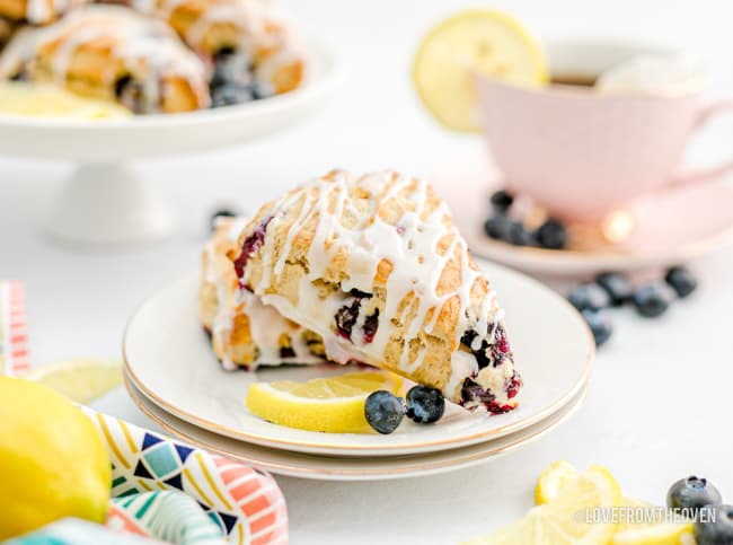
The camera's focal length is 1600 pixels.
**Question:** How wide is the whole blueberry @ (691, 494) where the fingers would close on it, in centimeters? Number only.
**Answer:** 1.7

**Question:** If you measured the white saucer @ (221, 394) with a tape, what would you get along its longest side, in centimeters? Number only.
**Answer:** 16.2

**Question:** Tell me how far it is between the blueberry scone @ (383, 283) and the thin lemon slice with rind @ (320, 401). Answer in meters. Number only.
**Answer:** 0.046

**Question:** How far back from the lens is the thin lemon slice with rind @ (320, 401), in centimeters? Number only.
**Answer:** 52.8

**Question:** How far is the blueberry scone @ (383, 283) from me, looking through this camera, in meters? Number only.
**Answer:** 0.542

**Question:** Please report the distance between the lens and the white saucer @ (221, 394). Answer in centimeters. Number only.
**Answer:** 55.4

